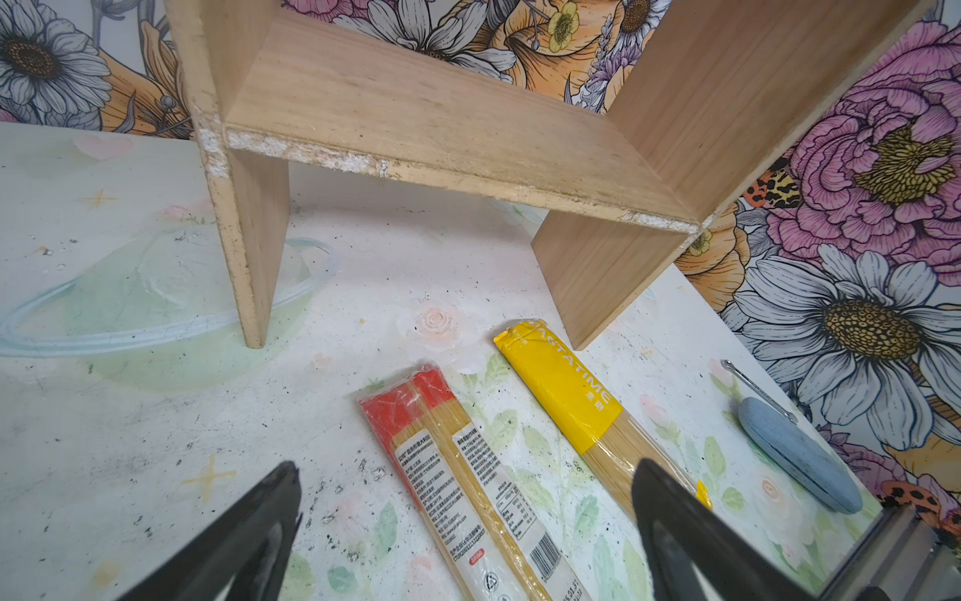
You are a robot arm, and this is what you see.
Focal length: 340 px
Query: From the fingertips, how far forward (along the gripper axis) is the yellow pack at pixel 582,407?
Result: 21.8 cm
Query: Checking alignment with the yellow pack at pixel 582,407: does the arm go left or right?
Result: Right
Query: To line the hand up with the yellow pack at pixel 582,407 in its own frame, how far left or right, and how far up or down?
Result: 13.0 cm right; 19.1 cm down
